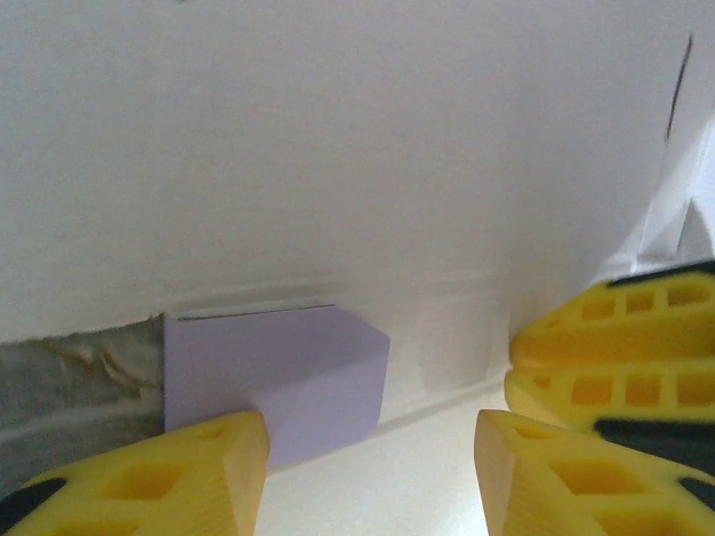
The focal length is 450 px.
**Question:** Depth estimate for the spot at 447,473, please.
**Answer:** 15.1 centimeters.

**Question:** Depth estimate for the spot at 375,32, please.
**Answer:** 9.0 centimeters.

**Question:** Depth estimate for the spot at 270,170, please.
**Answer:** 8.5 centimeters.

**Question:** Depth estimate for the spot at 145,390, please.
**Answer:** 8.2 centimeters.

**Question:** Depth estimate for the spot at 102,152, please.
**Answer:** 6.8 centimeters.

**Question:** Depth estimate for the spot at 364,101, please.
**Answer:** 9.3 centimeters.

